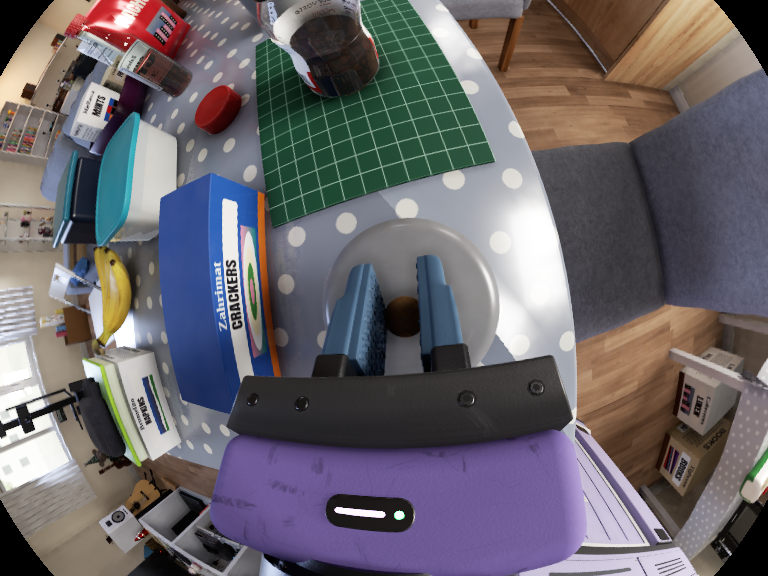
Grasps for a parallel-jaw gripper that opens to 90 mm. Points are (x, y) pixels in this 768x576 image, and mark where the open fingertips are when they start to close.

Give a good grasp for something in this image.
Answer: [[202, 137], [240, 85]]

